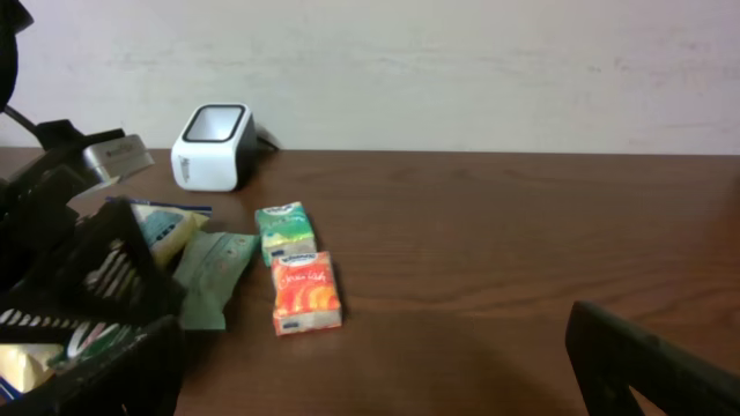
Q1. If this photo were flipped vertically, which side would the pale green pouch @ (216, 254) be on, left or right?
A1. Left

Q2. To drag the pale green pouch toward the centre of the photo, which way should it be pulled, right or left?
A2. Right

